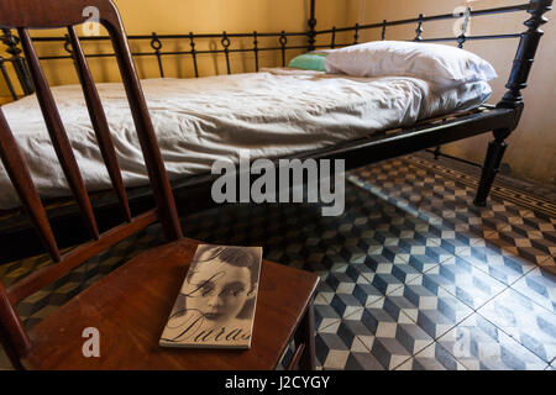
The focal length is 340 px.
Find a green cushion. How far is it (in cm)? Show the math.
Pixel: (309, 62)
Edges: (289, 62), (323, 62)
Span in pixels = 323 − 289 = 34 px
True span ≈ 15.6 cm
Distance from the camera = focal length × true span / span in pixels = 340 × 15.6 / 34 = 156.0 cm
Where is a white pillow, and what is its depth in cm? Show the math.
Pixel: (412, 62)
Edges: (326, 56), (496, 72)
Span in pixels = √((496 − 326)² + (72 − 56)²) = 171 px
True span ≈ 55.5 cm
Distance from the camera = focal length × true span / span in pixels = 340 × 55.5 / 171 = 110.4 cm
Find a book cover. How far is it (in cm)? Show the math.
Pixel: (216, 299)
Edges: (189, 346), (246, 247)
Span in pixels = √((246 − 189)² + (346 − 247)²) = 114 px
True span ≈ 17.0 cm
Distance from the camera = focal length × true span / span in pixels = 340 × 17.0 / 114 = 50.7 cm
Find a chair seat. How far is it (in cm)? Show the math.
Pixel: (150, 310)
Edges: (31, 332), (310, 300)
Span in pixels = √((310 − 31)² + (332 − 300)²) = 281 px
True span ≈ 41.3 cm
Distance from the camera = focal length × true span / span in pixels = 340 × 41.3 / 281 = 50.0 cm
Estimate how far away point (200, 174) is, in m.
0.77
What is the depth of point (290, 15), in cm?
197.3
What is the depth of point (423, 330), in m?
0.82
